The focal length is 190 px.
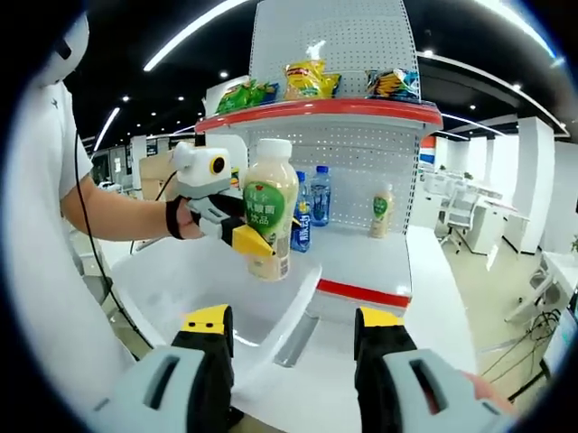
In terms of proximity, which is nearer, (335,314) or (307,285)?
(307,285)

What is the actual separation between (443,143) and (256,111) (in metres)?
6.804

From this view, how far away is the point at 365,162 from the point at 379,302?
1.524 ft

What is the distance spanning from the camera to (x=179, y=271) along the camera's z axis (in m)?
0.458

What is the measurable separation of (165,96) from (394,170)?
4550mm

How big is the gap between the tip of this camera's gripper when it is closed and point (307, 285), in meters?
0.173

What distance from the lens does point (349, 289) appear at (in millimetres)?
374

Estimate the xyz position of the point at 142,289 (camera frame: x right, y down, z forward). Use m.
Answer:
(-0.400, 0.186, 0.340)

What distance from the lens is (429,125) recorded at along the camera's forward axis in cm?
33.2

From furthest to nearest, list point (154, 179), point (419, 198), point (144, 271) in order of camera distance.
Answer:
1. point (419, 198)
2. point (154, 179)
3. point (144, 271)

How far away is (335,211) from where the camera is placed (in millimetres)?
728

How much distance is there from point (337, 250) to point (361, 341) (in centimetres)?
45.4

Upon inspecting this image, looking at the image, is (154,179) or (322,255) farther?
(154,179)

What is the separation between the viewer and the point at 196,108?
3862 millimetres

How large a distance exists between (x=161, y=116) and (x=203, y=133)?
212.23 inches

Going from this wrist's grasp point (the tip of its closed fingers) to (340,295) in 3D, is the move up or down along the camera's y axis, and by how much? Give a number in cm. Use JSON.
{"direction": "down", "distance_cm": 11.5}

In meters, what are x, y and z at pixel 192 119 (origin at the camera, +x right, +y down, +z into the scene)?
(-3.158, -2.929, 4.544)

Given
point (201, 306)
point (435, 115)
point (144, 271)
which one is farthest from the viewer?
point (201, 306)

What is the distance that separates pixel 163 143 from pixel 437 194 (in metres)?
8.172

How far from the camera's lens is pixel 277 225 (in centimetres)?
20.5

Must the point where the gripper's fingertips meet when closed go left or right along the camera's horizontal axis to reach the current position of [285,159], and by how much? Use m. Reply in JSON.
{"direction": "left", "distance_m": 0.024}

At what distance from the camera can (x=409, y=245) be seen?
2.733ft

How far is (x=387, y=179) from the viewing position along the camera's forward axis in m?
0.601

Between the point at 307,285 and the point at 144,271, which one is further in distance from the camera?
the point at 144,271

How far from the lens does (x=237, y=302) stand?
1.556 feet

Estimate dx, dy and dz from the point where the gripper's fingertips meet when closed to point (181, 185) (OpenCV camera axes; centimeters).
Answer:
(-17.3, -9.9, 9.8)

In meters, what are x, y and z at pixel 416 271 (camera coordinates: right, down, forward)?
(0.477, 0.222, 0.636)
